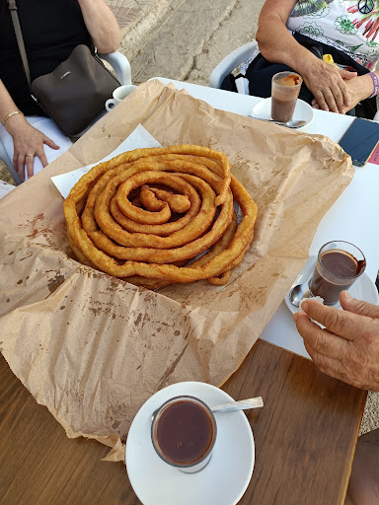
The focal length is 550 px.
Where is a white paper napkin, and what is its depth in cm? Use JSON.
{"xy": [126, 145], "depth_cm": 105.0}
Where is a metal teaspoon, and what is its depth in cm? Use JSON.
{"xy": [287, 124], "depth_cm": 108.8}
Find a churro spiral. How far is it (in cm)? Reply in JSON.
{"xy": [161, 216], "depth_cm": 90.1}
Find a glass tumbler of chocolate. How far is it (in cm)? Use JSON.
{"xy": [184, 433], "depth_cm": 67.0}
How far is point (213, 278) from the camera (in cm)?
85.5
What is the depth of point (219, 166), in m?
0.97
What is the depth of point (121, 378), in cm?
75.1
